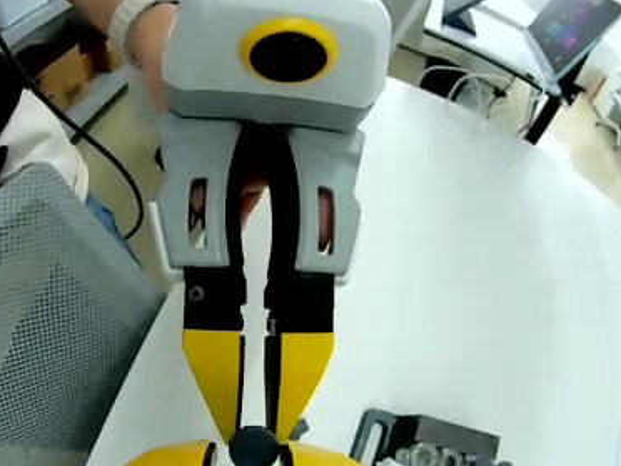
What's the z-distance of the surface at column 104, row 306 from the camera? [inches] 9.4
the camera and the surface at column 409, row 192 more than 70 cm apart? No.
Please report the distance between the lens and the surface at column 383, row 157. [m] 0.428
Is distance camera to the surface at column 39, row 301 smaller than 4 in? No.
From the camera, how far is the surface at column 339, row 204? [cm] 14.1
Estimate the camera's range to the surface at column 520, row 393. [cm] 28.6
